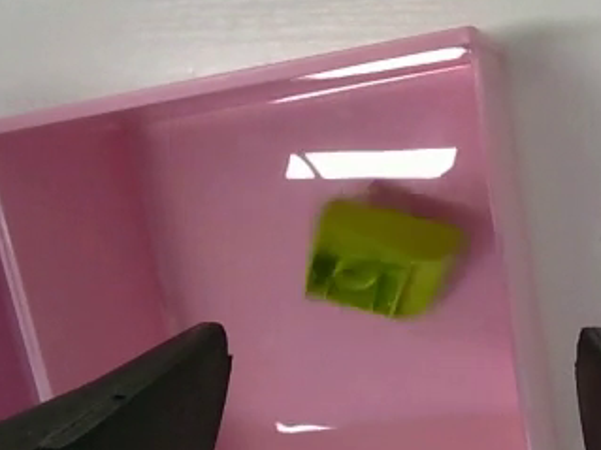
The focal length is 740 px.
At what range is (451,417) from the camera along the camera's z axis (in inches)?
10.58

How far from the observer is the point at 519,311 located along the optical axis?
203mm

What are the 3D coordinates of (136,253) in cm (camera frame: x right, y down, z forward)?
(-6.0, 1.1, 28.8)

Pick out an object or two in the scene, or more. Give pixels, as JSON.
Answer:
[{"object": "wider pink bin", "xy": [515, 273]}]

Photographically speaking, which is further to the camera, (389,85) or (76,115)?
(389,85)

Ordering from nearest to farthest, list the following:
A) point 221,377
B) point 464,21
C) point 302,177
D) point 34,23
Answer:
1. point 221,377
2. point 464,21
3. point 302,177
4. point 34,23

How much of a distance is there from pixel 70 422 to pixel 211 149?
0.630 ft

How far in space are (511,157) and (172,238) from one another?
0.438ft

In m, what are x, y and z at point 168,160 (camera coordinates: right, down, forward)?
(-0.048, -0.024, 0.291)

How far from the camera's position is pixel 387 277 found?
24.2 cm

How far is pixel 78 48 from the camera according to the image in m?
0.298

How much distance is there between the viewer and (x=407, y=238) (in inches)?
9.73

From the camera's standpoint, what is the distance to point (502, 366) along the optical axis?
0.258 metres

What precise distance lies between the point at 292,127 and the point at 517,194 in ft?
0.274

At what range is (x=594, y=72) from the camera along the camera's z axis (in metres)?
0.231

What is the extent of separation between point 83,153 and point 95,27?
2.17 inches

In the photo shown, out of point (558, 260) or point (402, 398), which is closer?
point (558, 260)

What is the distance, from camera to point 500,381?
259 millimetres
